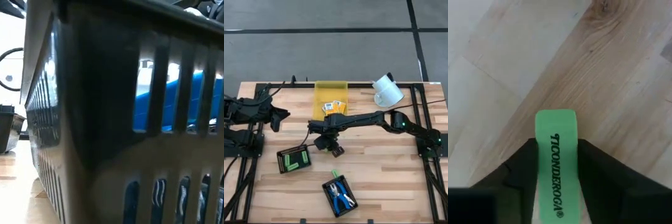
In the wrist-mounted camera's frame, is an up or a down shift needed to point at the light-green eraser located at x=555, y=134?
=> up
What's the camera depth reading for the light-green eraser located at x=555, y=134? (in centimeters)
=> 9
